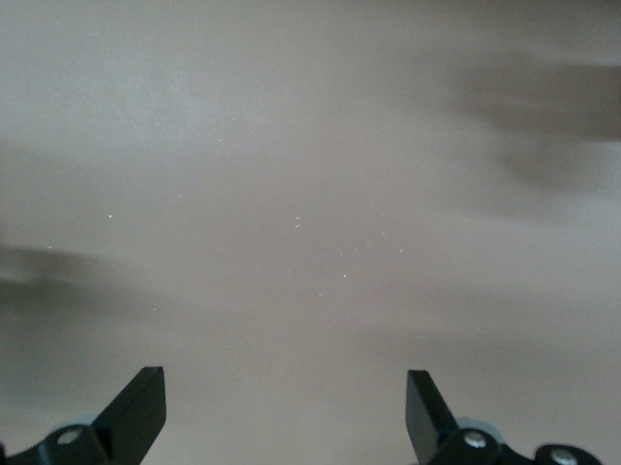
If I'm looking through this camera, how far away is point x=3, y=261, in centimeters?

approximately 60.4 centimeters

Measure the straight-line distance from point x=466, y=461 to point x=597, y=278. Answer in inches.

approximately 23.2 inches

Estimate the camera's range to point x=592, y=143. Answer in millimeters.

approximately 540 millimeters

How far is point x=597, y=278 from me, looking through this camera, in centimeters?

approximately 56.3 centimeters

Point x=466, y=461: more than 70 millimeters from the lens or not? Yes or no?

yes

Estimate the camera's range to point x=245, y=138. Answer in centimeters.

approximately 56.4 centimeters

